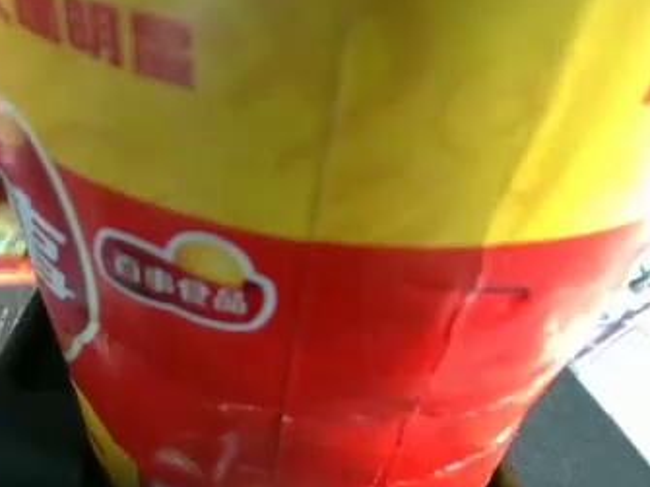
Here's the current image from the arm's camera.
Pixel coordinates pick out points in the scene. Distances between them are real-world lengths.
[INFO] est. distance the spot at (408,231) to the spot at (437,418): 0.025 meters.
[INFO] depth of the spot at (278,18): 0.037 meters.
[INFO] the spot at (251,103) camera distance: 0.041 meters.
